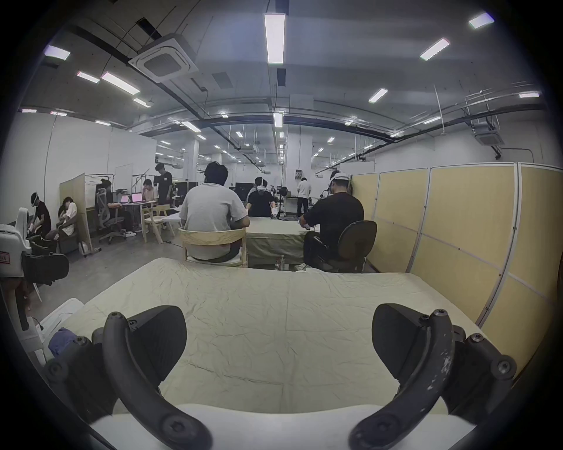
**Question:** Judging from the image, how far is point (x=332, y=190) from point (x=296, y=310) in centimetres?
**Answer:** 123 cm

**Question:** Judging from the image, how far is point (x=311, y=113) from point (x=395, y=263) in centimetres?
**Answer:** 647 cm

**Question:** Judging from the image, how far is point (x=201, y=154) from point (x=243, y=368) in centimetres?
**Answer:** 901 cm

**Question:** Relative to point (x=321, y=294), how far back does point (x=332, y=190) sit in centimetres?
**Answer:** 75 cm

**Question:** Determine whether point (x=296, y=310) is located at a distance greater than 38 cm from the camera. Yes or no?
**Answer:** yes

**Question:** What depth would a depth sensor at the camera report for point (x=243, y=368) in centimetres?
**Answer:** 38 cm

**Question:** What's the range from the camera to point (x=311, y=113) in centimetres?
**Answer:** 573 cm

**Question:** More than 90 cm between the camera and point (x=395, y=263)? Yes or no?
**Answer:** yes

